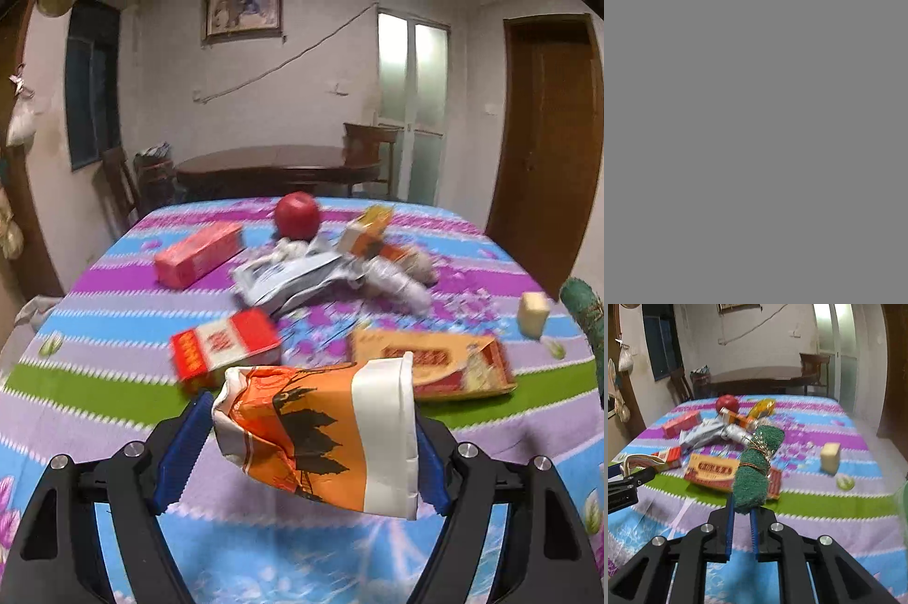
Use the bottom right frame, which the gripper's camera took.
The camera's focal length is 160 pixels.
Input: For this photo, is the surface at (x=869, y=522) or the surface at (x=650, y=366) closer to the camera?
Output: The surface at (x=869, y=522) is closest.
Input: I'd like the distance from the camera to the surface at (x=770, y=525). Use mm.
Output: 80 millimetres or so.
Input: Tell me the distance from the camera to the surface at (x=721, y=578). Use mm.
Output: 139 millimetres, roughly.
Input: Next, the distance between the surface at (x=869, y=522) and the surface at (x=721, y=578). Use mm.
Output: About 220 millimetres apart.
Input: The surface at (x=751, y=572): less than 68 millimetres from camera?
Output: No.
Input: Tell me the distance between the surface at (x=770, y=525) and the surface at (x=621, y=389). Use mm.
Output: Around 1753 millimetres.
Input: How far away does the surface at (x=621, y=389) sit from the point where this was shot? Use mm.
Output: I'd say 1008 millimetres.
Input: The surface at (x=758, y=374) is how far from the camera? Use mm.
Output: 1255 millimetres.
